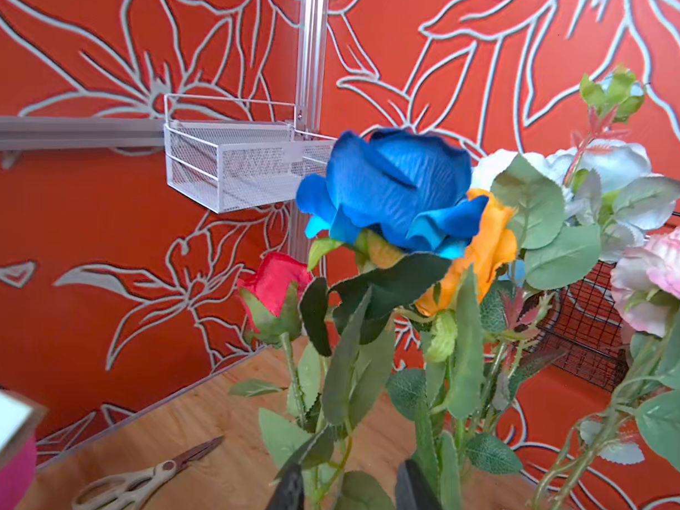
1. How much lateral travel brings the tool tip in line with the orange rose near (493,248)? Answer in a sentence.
My estimate is 6.9 centimetres right.
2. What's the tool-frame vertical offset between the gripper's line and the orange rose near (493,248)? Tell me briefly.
1.5 centimetres up in the wrist view.
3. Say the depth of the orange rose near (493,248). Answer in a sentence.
It's about 17.7 centimetres away.
